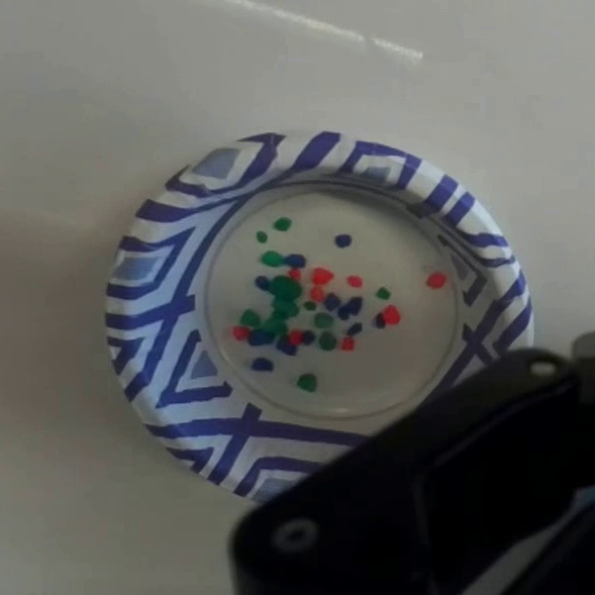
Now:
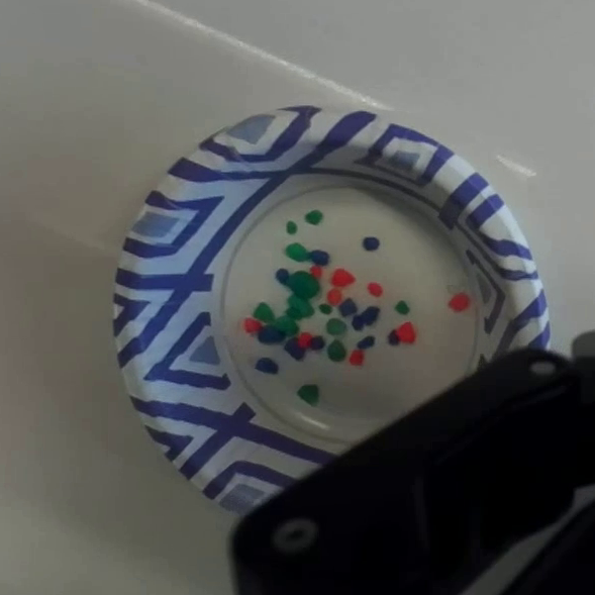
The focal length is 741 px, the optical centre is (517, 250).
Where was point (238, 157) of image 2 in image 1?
[209, 192]
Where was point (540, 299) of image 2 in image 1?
[520, 279]
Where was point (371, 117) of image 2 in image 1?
[336, 137]
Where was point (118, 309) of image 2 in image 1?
[115, 350]
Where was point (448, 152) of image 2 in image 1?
[416, 159]
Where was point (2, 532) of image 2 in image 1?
[25, 550]
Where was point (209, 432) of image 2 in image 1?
[226, 439]
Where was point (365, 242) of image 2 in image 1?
[337, 240]
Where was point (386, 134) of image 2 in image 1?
[354, 153]
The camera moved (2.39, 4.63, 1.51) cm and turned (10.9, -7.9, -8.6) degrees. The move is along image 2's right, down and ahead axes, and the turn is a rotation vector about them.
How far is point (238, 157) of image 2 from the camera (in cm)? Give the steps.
Match in image 1: (209, 192)
Lens distortion: small
With the camera's turn undone = (209, 192) rotated by (-10.9, 7.9, 8.6) degrees = (324, 297)
Parallax in y = 297 − 157 = 140 px
Pixels from centre = 297 − 250 = 47 px
Depth = (focal length × move down − pixels from centre × move ahead) ÷ parallax = (741 × 4.63 − 47 × 1.51) ÷ 140 = (3430.83 − 70.97) ÷ 140 = 3359.86 ÷ 140 = 24.0 cm
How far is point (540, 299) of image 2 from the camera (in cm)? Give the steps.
Match in image 1: (520, 279)
Lens distortion: small
With the camera's turn undone = (520, 279) rotated by (-10.9, 7.9, 8.6) degrees = (609, 432)
Parallax in y = 432 − 299 = 133 px
Pixels from centre = 432 − 250 = 182 px
Depth = (focal length × move down − pixels from centre × move ahead) ÷ parallax = (741 × 4.63 − 182 × 1.51) ÷ 133 = (3430.83 − 274.82) ÷ 133 = 3156.01 ÷ 133 = 23.7 cm
